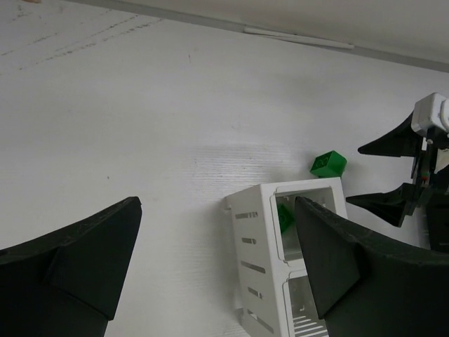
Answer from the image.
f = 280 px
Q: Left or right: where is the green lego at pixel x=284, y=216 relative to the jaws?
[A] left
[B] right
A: B
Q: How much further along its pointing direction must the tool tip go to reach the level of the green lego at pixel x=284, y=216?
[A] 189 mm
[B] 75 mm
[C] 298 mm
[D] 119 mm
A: D
